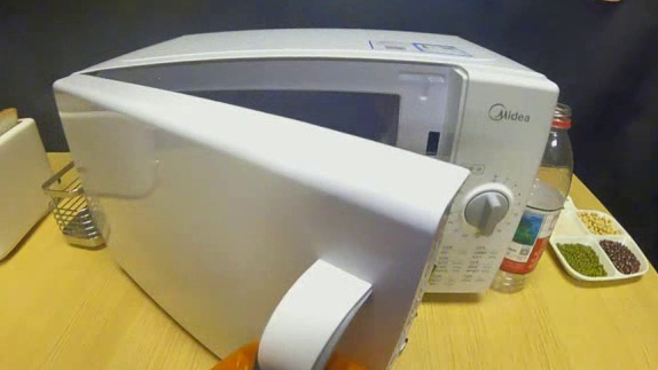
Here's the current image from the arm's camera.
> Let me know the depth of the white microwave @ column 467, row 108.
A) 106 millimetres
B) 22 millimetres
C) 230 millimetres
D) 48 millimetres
C)
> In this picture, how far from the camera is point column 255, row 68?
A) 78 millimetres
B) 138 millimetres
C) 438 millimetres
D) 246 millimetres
D)
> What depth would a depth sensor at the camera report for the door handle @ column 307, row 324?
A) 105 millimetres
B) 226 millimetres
A)
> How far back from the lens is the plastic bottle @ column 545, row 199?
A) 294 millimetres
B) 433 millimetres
A)
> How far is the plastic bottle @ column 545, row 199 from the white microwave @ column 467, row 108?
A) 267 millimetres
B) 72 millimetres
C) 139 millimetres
C)
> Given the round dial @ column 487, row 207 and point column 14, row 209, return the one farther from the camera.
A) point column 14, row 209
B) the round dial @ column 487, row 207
A)
